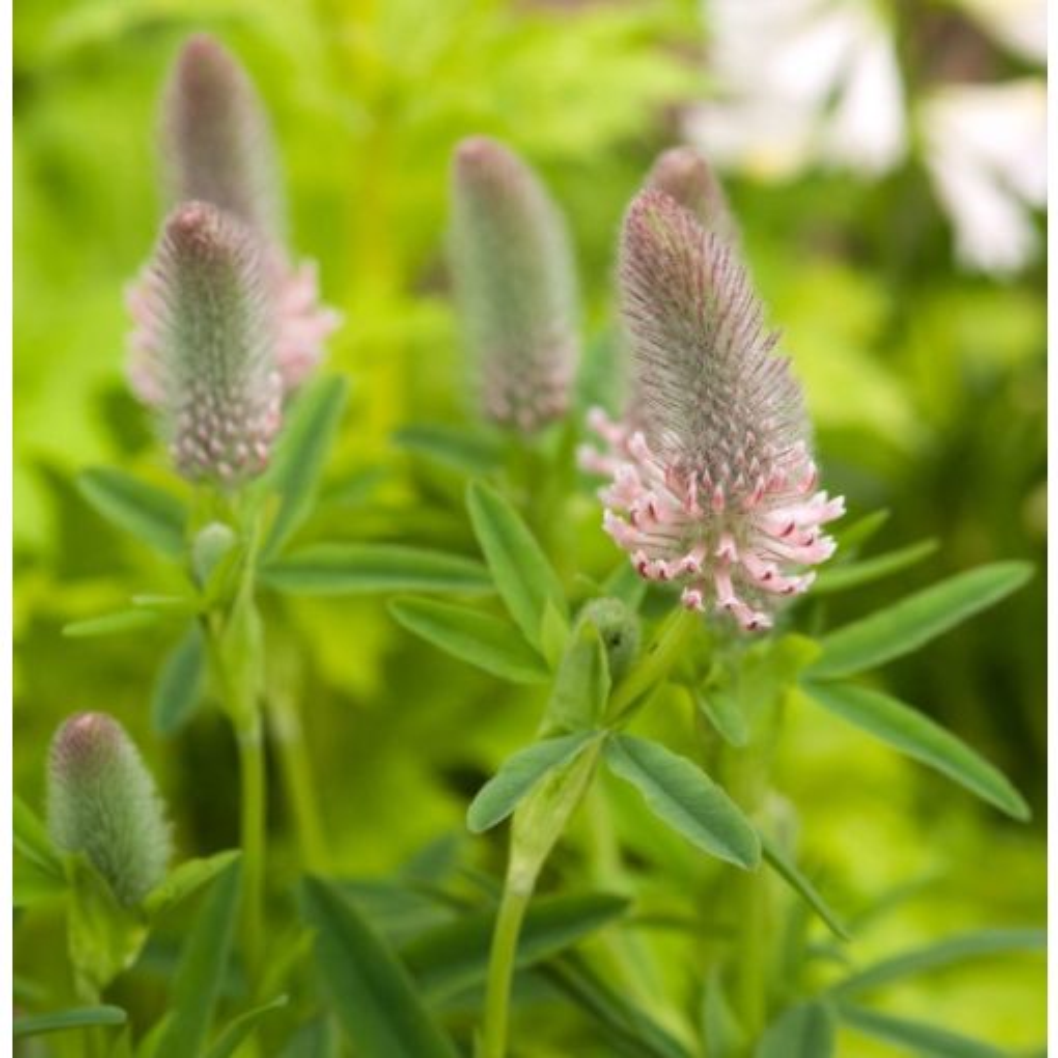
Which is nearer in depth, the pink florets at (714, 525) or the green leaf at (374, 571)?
The pink florets

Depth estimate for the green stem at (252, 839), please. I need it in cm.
Approximately 44 cm

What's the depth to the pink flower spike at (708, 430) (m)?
Approximately 0.38 m

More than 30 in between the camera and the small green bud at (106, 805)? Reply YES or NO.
NO

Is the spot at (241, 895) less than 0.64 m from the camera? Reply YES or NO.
YES

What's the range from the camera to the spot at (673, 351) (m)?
Approximately 0.38 m

